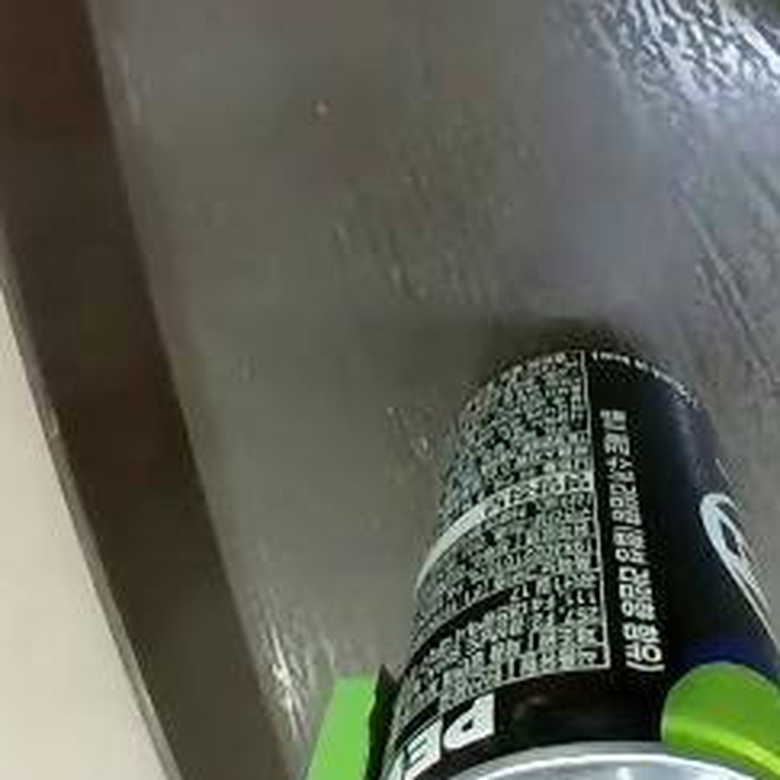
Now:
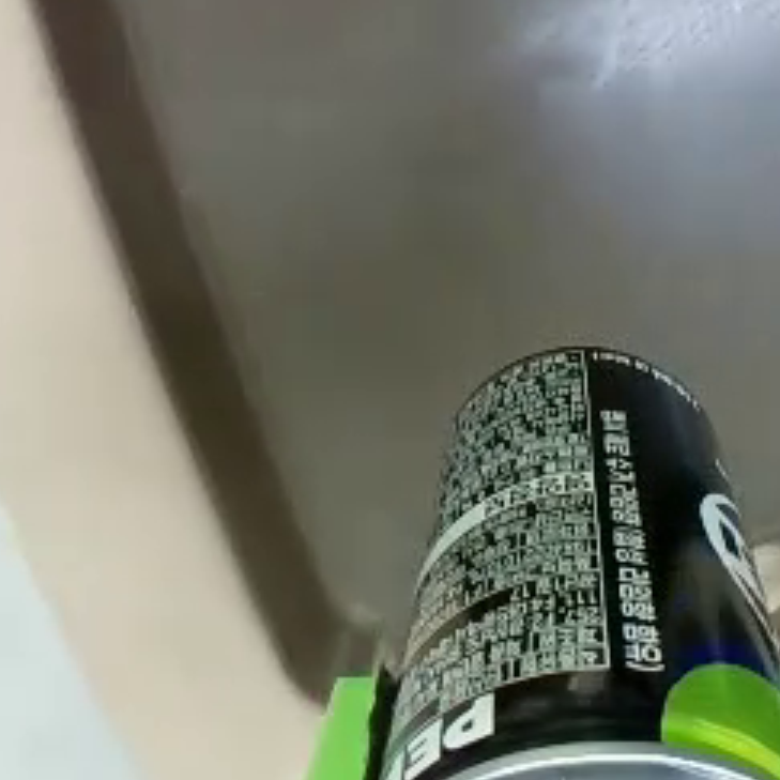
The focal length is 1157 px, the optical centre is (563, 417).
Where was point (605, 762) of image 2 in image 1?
moved
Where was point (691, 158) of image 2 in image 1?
out of view
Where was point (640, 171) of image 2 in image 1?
out of view
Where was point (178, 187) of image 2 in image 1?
[223, 484]
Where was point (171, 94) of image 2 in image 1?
[228, 347]
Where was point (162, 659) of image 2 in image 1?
out of view
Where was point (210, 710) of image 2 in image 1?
out of view
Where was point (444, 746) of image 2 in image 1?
on the gripper
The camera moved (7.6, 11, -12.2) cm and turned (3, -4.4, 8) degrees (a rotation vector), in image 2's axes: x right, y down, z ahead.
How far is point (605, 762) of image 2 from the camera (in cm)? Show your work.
Same point in image 1: it moved, so can't triangulate
Depth ≈ 10.8 cm
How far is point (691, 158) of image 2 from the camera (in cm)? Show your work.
Same point in image 1: out of view, so can't triangulate
Depth ≈ 36.5 cm
